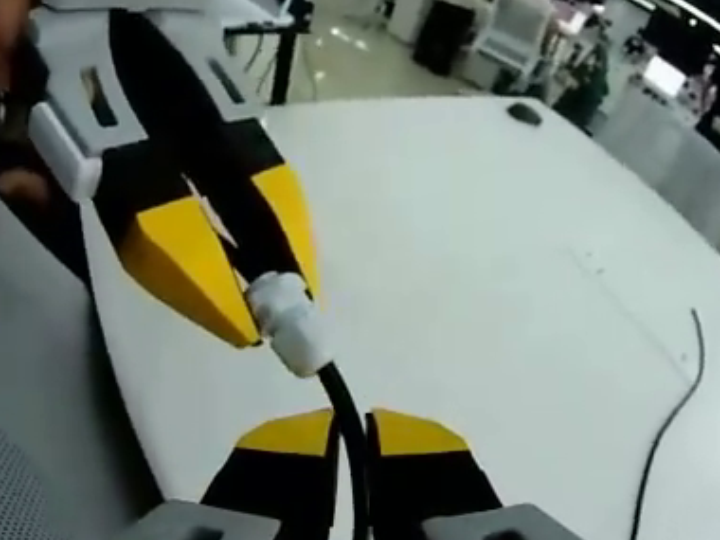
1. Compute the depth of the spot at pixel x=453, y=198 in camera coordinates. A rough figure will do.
~56 centimeters
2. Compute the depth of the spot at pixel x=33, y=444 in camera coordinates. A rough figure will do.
~17 centimeters
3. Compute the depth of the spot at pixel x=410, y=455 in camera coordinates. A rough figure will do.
~8 centimeters
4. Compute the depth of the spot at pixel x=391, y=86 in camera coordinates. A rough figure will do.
~282 centimeters
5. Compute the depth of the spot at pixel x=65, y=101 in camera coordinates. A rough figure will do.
~9 centimeters
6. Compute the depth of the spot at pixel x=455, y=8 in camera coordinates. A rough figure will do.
~286 centimeters
